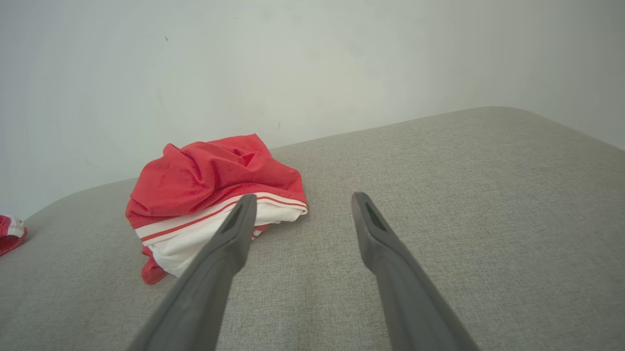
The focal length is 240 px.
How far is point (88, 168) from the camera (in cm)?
69.5
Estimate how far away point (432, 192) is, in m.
0.247
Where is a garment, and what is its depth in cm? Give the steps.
Pixel: (194, 183)
Opposite edges: (135, 228), (276, 160)
Size in the image = sqrt((276 - 135)^2 + (228 - 160)^2) = 157 px
True size: about 14.7 cm
Distance from the camera = focal length * true size / size in the image = 240 * 14.7 / 157 = 22.5 cm
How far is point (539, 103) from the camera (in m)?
0.547
